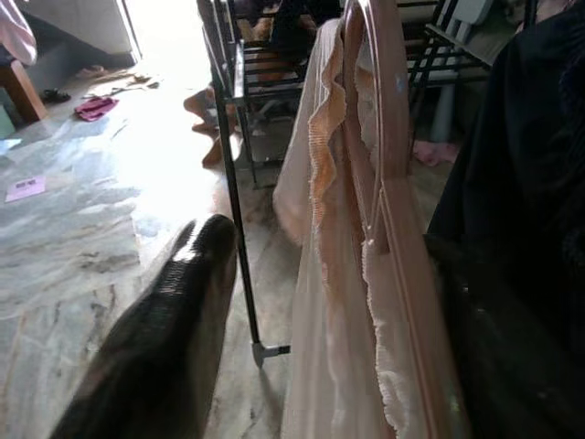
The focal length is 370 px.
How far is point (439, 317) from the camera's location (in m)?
0.065

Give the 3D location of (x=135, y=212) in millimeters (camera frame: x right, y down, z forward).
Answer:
(-532, -20, 1238)

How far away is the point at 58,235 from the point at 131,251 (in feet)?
0.912

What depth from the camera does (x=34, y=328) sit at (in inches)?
36.17

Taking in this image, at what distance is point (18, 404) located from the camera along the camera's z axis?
787mm

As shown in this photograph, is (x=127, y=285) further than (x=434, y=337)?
Yes

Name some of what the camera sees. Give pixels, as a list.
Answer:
- pink hanger (393,228)

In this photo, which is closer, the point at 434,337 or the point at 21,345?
the point at 434,337

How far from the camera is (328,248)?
122 mm

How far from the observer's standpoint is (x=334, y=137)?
0.123 m

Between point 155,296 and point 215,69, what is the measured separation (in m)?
0.601

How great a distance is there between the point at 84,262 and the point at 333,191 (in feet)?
3.787

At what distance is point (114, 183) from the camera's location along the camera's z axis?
1372 mm

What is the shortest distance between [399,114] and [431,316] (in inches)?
1.55

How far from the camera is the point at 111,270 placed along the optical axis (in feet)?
3.451

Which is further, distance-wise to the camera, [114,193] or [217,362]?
[114,193]

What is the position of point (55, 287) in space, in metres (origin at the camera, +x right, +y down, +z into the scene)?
(-0.656, 0.188, 1.012)

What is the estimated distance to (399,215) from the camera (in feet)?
0.232
